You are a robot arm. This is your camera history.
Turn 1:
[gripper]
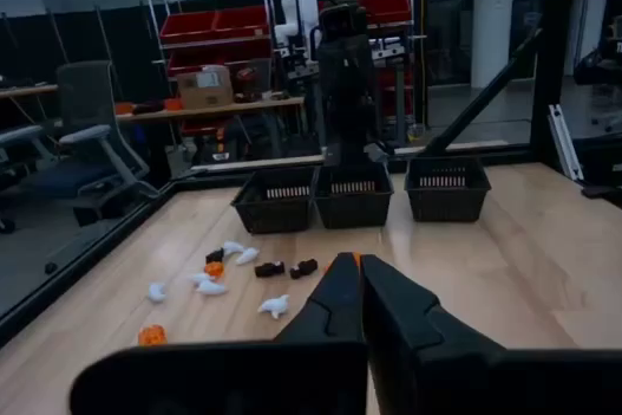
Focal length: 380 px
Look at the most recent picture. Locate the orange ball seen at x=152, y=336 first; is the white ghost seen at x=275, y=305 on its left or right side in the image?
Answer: right
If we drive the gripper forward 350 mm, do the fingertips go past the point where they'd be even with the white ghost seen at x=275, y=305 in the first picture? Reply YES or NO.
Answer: YES
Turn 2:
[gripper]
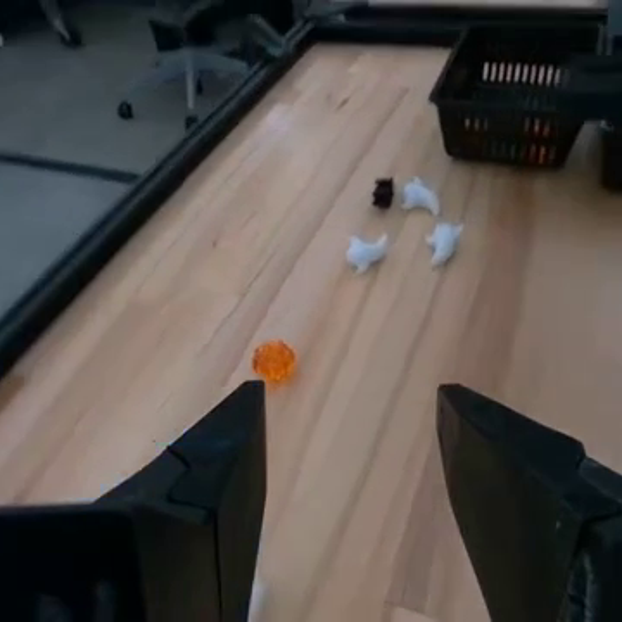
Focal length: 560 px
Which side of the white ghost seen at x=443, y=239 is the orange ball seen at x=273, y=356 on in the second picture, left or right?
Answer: left
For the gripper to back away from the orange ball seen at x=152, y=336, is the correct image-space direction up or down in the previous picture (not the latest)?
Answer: up
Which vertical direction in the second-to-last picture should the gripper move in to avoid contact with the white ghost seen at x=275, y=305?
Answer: up
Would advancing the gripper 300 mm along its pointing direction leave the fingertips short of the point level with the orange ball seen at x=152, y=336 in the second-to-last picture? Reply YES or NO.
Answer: NO
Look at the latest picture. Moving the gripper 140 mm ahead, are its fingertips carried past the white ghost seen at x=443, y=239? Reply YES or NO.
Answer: NO
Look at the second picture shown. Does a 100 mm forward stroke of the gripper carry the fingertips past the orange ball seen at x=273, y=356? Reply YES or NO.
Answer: NO
